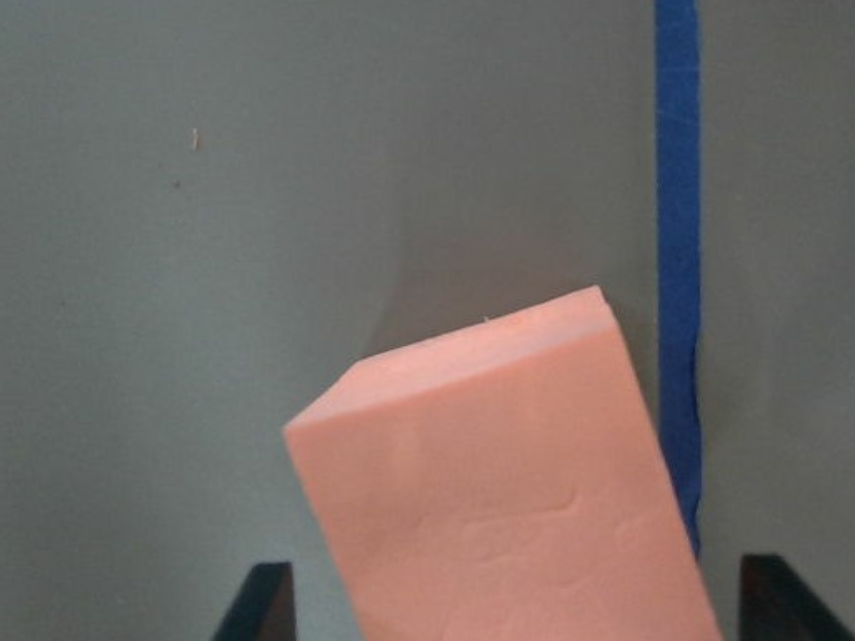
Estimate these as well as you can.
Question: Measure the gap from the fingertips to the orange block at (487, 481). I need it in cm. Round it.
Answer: From the end effector fingertips to the orange block at (487, 481) it is 4 cm.

